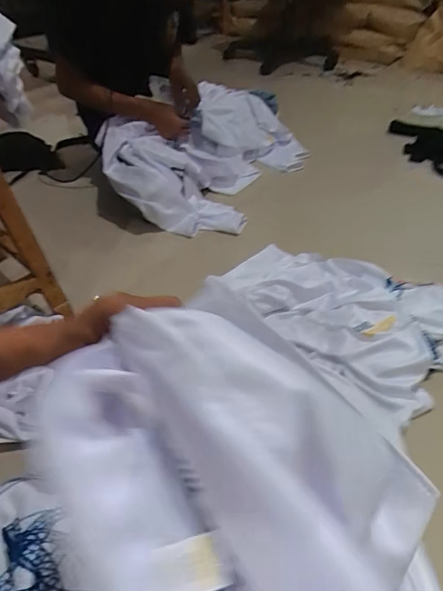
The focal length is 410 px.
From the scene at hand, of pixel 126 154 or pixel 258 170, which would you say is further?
pixel 258 170

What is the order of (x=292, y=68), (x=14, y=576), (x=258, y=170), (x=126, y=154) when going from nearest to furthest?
(x=14, y=576) < (x=126, y=154) < (x=258, y=170) < (x=292, y=68)

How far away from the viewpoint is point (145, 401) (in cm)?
28.2

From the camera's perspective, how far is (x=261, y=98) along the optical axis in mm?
1346

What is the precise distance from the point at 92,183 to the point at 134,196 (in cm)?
26.4

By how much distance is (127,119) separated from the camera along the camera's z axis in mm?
1109

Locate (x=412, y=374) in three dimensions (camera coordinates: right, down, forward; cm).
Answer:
(32.3, 13.4, 69.4)

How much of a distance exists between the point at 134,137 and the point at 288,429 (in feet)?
3.274

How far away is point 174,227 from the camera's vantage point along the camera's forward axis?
41.76 inches

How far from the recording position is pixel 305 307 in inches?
32.19

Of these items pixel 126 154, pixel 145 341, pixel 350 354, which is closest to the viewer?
pixel 145 341

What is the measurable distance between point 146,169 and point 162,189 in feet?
0.199

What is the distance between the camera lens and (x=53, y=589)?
14.69 inches

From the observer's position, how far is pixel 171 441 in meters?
0.279

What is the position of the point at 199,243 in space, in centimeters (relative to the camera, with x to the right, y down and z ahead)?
(-6.0, -14.1, 110.8)

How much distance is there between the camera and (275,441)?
228 millimetres

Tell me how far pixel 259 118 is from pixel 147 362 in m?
1.248

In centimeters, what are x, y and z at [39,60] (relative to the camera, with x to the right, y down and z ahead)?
(-69.7, -89.9, 157.5)

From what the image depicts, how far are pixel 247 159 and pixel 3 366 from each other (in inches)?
43.91

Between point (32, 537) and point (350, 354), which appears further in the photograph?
point (350, 354)

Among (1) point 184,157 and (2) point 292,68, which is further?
(2) point 292,68

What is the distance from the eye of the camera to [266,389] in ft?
0.776

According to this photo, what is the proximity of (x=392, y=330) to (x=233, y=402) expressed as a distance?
0.582 m
